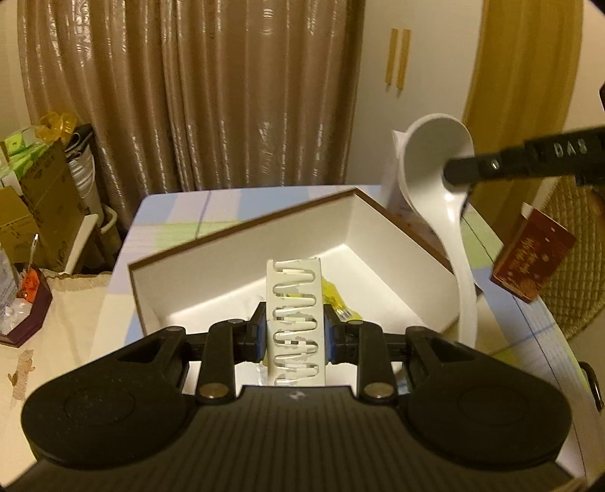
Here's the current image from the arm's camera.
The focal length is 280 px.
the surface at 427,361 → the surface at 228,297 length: 14 inches.
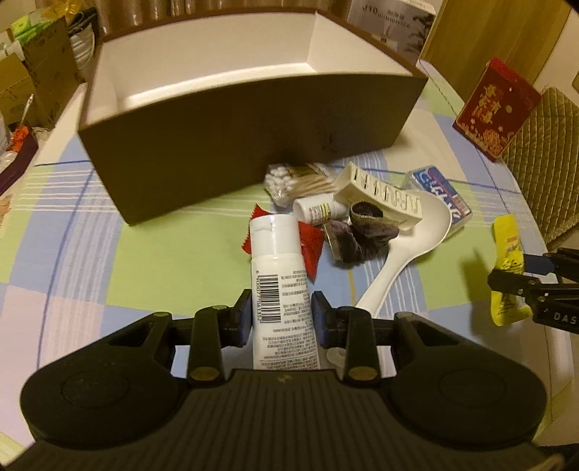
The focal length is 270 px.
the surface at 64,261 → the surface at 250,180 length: 8 inches.
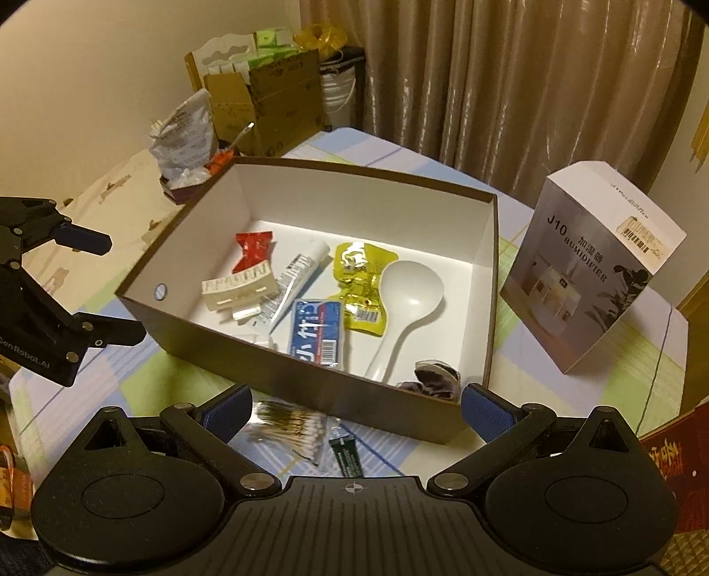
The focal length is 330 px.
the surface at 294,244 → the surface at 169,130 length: 36 inches.
